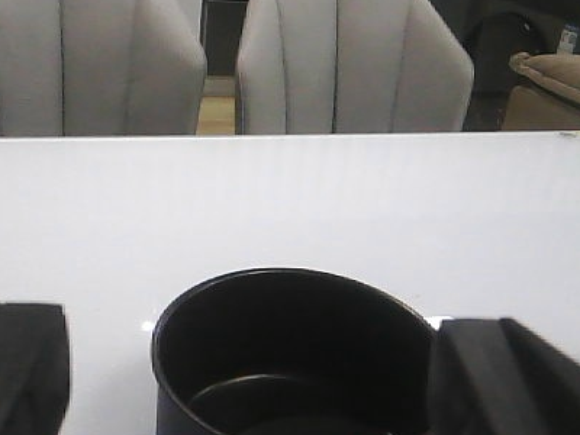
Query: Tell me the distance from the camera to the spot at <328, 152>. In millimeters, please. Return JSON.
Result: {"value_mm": 905}
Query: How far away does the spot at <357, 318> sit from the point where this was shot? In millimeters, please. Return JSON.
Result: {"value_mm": 454}
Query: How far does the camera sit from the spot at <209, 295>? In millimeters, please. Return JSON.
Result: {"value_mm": 449}
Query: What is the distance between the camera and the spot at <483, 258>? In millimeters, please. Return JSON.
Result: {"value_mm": 702}
